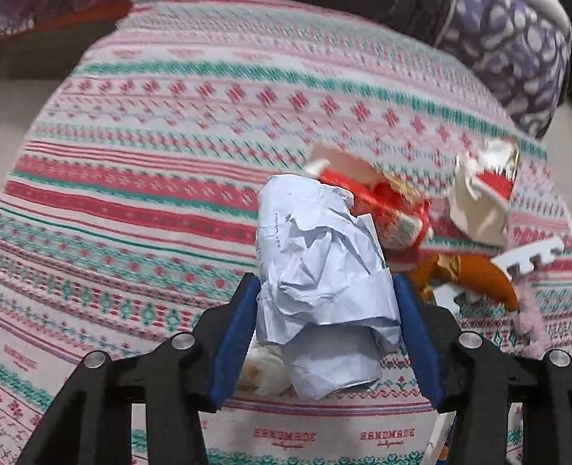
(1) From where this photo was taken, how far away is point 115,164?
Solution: 23.0 centimeters or so.
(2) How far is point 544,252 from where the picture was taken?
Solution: 20.5 centimeters or so.
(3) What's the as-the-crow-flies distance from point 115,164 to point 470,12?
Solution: Straight line: 47.5 centimeters.
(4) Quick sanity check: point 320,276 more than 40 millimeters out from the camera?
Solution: yes
